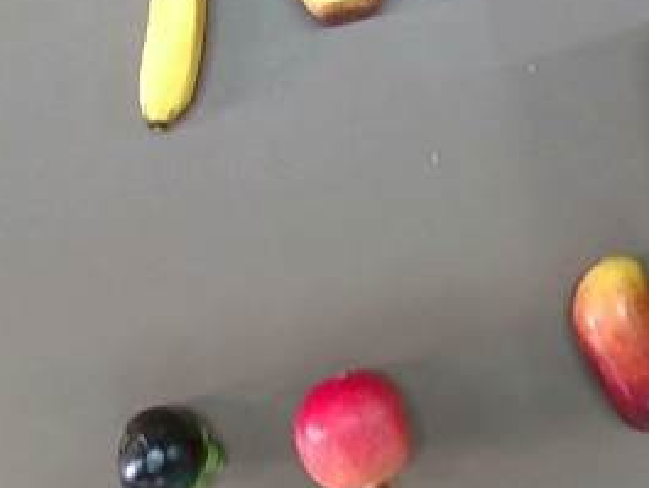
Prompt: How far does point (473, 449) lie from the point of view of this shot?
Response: Roughly 67.8 cm from the viewpoint.

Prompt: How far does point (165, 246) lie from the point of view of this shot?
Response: Roughly 66.7 cm from the viewpoint.

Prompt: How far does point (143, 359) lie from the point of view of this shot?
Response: Roughly 68.1 cm from the viewpoint.

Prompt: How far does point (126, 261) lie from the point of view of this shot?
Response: Roughly 67.0 cm from the viewpoint.

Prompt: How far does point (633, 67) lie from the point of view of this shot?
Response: Roughly 62.5 cm from the viewpoint.

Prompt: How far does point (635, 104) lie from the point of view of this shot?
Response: Roughly 62.9 cm from the viewpoint.

